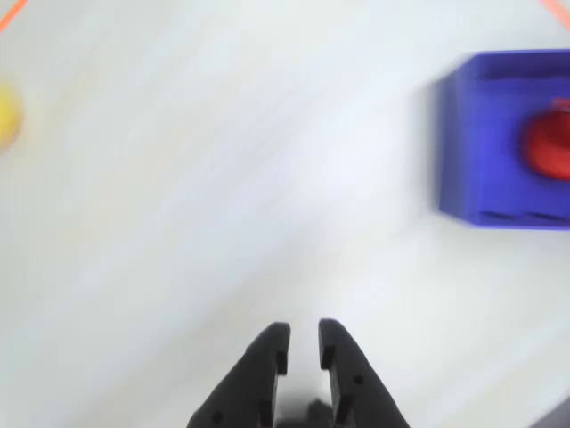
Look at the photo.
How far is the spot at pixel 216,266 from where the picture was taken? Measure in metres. 0.294
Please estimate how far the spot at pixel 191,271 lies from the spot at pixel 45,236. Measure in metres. 0.156
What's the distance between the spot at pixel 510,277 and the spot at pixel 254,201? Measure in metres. 0.240
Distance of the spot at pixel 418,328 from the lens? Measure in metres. 0.273
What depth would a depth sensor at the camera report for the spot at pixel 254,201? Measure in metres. 0.299
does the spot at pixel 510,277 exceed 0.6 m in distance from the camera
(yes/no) No
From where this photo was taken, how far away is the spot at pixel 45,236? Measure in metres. 0.313
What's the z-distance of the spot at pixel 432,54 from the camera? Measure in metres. 0.302
